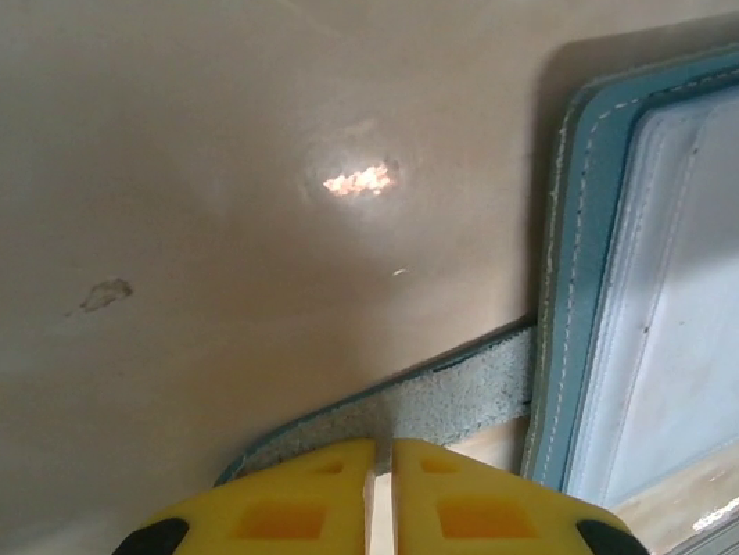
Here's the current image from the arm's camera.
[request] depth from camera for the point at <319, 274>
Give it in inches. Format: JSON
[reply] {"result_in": 2.8}
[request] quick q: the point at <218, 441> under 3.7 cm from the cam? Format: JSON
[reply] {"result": false}
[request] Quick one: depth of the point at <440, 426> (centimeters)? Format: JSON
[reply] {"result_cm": 9.8}
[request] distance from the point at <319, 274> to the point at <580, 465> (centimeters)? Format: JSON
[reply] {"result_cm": 7.2}
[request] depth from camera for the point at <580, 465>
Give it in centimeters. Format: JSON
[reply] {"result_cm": 10.9}
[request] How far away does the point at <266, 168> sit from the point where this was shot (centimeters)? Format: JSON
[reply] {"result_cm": 6.1}
